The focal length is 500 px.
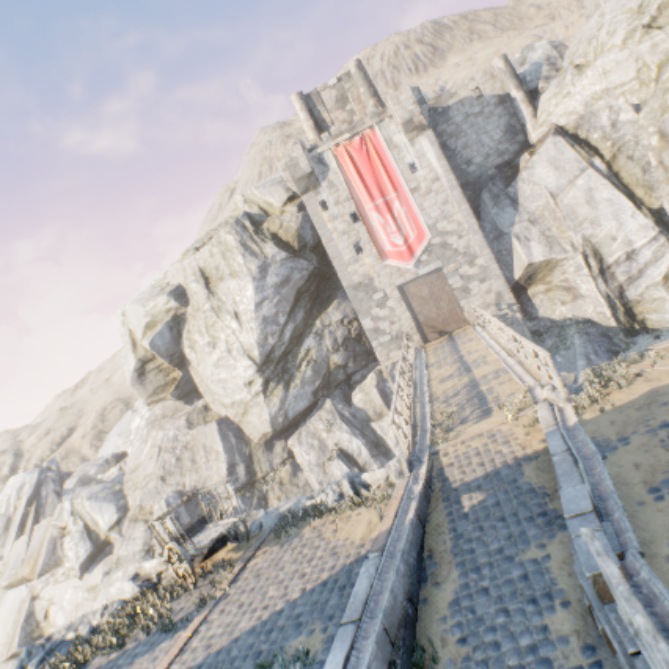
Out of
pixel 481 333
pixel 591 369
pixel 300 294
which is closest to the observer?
pixel 591 369

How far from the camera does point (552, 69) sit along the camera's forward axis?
3077 centimetres

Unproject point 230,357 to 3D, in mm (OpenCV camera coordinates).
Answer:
(-6938, 1307, 33616)

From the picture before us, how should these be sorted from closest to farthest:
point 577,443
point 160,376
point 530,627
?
point 530,627 < point 577,443 < point 160,376

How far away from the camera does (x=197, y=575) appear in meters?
13.4

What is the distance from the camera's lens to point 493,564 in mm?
9454

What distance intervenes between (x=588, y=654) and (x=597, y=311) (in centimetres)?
2329

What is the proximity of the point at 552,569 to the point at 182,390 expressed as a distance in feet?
108

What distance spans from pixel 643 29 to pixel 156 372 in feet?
127

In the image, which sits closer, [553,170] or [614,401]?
[614,401]

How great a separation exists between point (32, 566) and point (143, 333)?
16.9m

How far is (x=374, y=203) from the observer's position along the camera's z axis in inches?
1197

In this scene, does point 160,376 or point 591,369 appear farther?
point 160,376

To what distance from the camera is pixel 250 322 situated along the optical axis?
3259cm

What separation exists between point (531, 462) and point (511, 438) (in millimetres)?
1183

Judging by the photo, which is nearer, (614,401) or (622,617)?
(622,617)

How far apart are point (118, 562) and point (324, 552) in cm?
2651

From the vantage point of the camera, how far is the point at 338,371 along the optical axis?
33564mm

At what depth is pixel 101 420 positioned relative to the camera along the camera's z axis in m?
57.9

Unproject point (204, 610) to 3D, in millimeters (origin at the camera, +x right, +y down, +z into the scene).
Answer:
(-2726, 5689, 11227)

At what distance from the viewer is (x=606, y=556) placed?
540 centimetres

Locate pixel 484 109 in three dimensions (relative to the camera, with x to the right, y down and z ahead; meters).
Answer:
(9.84, -14.92, 31.61)

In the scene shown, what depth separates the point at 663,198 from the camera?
2548 centimetres
